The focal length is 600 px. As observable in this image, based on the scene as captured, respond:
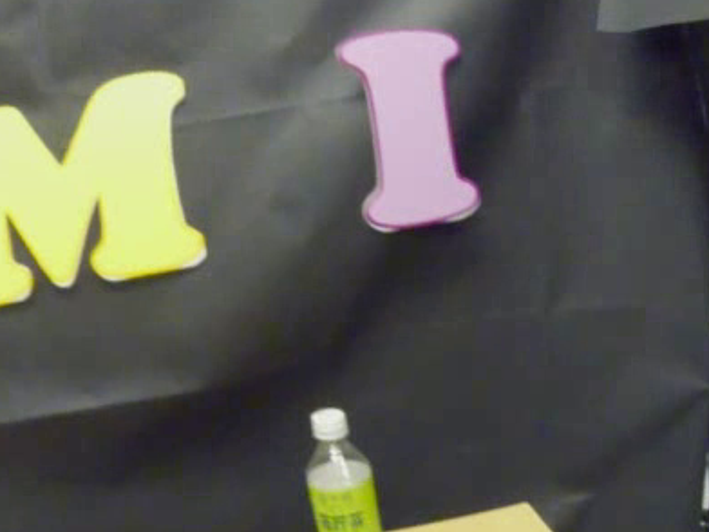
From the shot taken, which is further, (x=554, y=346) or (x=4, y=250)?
(x=554, y=346)

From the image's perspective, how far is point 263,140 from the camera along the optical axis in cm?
75.2

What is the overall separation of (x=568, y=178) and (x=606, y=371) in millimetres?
332

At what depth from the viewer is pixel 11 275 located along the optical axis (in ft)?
2.274

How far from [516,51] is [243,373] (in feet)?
2.143

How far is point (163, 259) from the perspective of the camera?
73.4 centimetres

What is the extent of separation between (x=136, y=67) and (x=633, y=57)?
728 millimetres

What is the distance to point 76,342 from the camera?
708mm

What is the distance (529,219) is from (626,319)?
0.224m

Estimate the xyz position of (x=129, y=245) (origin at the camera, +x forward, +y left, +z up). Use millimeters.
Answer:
(726, 295, 38)

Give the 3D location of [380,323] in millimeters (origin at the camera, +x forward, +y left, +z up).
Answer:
(784, -35, -87)

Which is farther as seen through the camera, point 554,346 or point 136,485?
point 554,346

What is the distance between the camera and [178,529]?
0.732 m

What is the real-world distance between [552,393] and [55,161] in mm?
803

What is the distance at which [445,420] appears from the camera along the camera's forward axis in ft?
2.619

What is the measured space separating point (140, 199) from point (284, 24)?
0.336m

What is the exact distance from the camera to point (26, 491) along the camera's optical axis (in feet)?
2.224

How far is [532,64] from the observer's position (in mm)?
801

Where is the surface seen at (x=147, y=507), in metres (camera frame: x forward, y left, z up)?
(0.722, 0.302, -0.377)

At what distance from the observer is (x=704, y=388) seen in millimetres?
777
